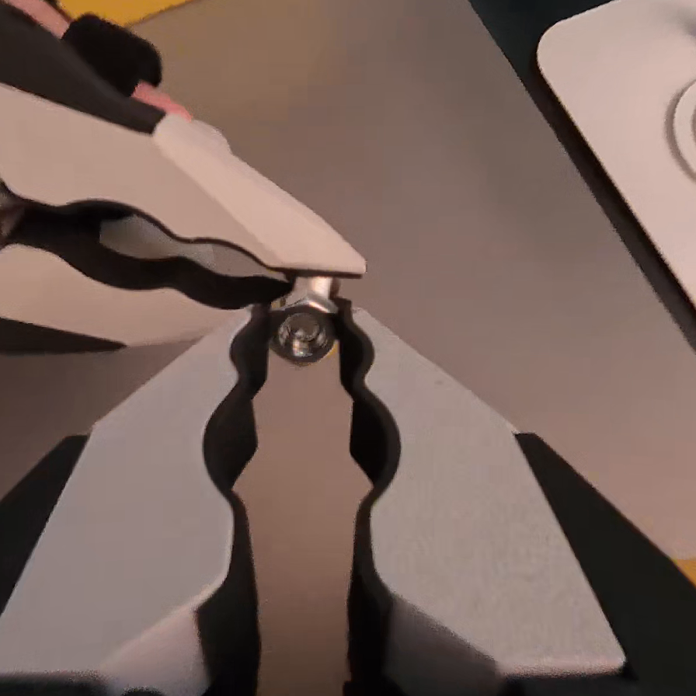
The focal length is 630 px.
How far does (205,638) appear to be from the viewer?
68 mm

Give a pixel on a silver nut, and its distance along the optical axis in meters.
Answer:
(300, 335), 0.149 meters

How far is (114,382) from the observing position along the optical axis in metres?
0.30

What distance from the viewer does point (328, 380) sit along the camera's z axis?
31.7 centimetres

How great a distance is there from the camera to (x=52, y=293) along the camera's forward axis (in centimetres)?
16.4

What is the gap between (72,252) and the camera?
0.535ft

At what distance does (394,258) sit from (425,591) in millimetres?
279

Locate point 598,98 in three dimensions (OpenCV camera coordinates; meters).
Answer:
(0.143, -0.144, 0.378)

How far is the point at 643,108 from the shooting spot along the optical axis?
378 mm

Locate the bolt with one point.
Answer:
(316,287)

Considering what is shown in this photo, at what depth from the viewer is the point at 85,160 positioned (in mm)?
145

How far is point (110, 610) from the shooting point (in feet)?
0.22

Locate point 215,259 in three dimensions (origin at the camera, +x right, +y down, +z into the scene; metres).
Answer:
(-0.072, -0.045, 0.326)

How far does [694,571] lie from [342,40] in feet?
1.08
